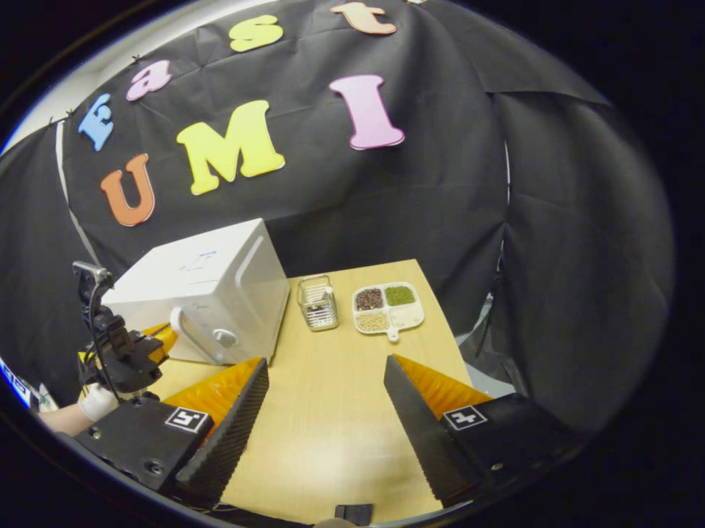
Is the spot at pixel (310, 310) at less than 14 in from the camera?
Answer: No
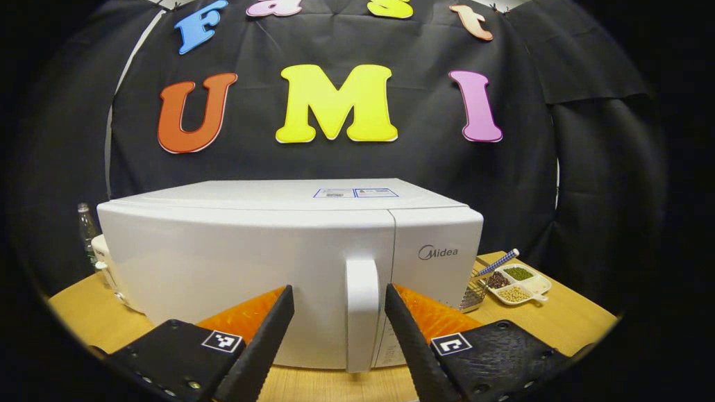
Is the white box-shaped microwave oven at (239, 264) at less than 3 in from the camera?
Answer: No
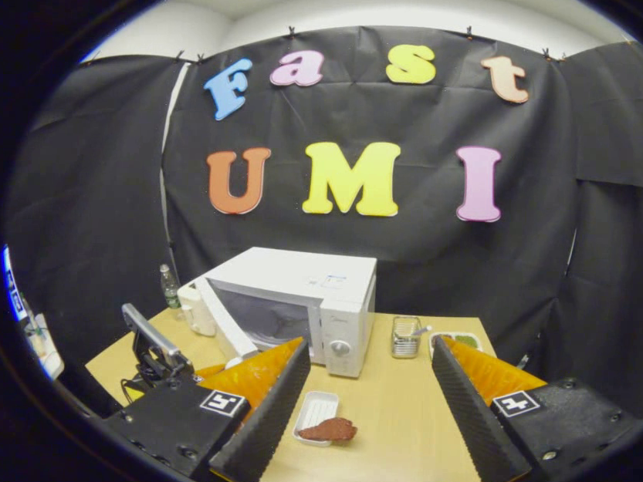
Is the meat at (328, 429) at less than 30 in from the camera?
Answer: Yes
